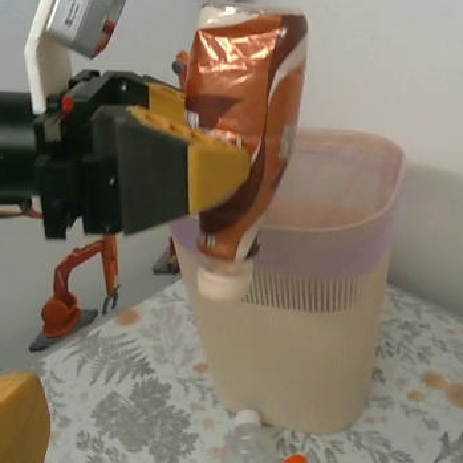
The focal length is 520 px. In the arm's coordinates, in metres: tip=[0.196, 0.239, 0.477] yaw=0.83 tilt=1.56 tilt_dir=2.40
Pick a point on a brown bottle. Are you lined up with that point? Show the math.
Brown bottle: at (250, 49)
Spot straight below the gripper: below the picture
Error right in the picture ≈ -0.003 m
Error up in the picture ≈ 0.191 m
Picture right, in the arm's axes = (cos(yaw), sin(yaw)) = (cos(0.83), sin(0.83)) = (0.675, 0.738)
Picture up, in the arm's axes = (-sin(yaw), cos(yaw)) = (-0.738, 0.675)
Move = error right × picture right + error up × picture up = -0.003 × (0.675, 0.738) + 0.191 × (-0.738, 0.675) = (-0.143, 0.127) m
Target = tip + move = (0.196, 0.239) + (-0.143, 0.127) = (0.053, 0.366) m
Length of the move = √((-0.143)² + 0.127²) = 0.191 m
Lined up (within 0.02 m)? 0.191 ≥ 0.02, so no
